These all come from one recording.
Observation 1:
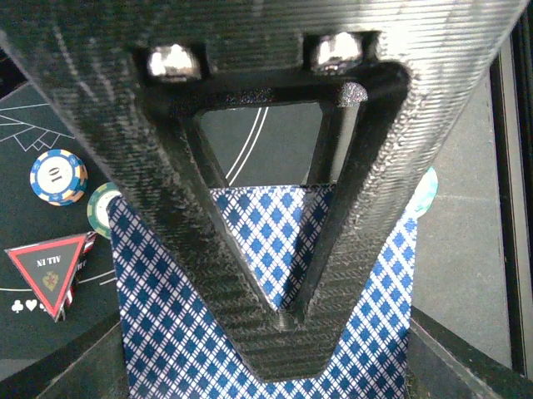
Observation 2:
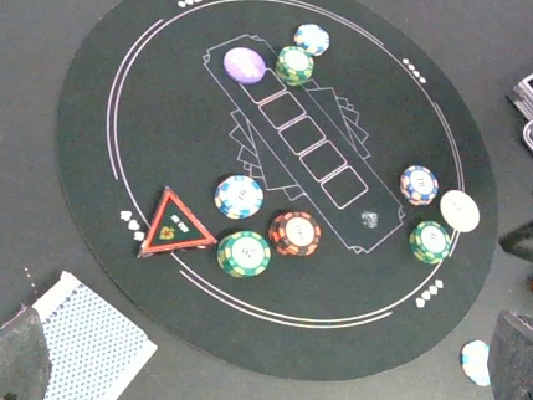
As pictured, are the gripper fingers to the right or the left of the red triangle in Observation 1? right
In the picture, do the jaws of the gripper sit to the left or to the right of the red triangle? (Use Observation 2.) right
